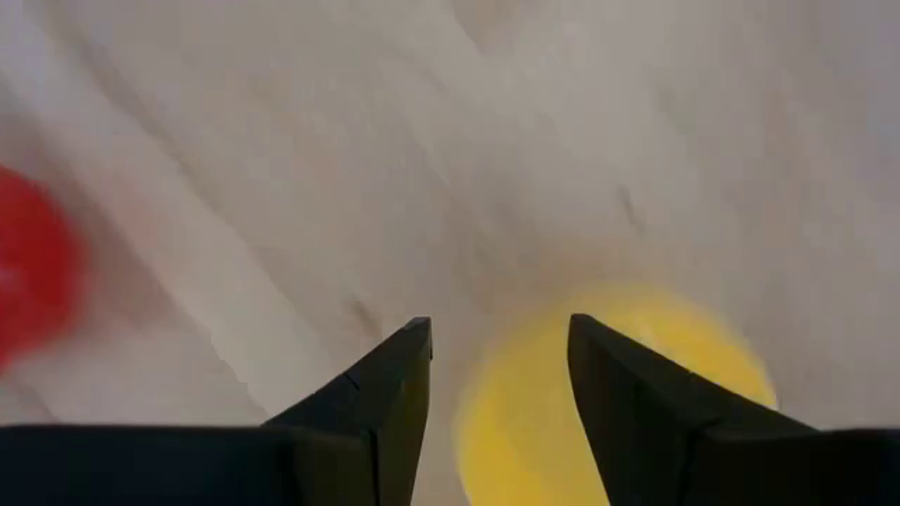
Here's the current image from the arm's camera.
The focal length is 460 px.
How far is the yellow bowl @ (523, 450) from the end of the gripper fingers? No need to be exact. Answer in a sentence.
Answer:
The distance separating the yellow bowl @ (523, 450) from the fingertips is 6 inches.
